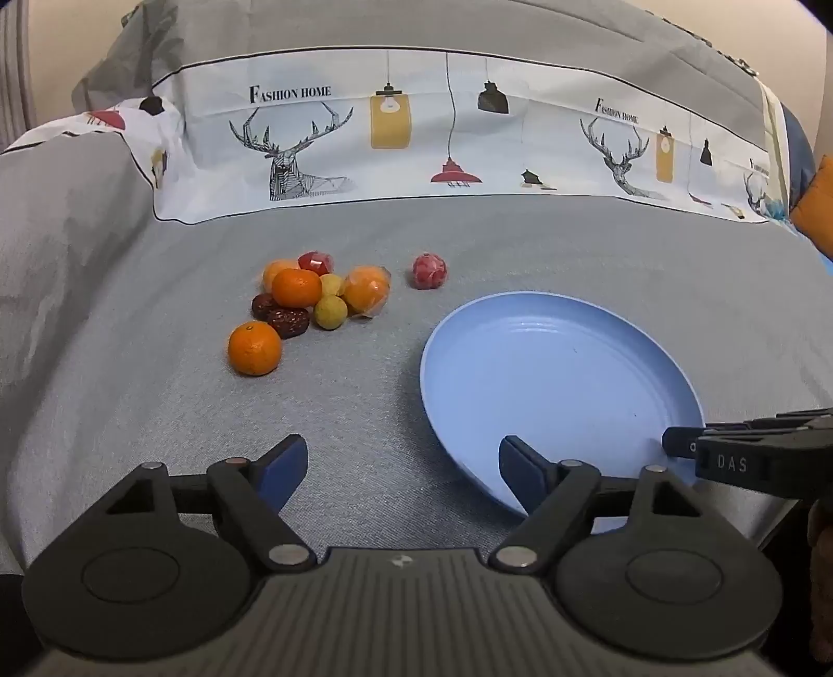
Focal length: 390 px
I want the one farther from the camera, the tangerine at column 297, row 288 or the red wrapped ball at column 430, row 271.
red wrapped ball

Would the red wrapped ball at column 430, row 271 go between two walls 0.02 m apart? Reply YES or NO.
NO.

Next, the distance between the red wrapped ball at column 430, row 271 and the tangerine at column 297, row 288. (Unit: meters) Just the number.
0.12

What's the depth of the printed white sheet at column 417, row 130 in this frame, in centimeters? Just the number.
53

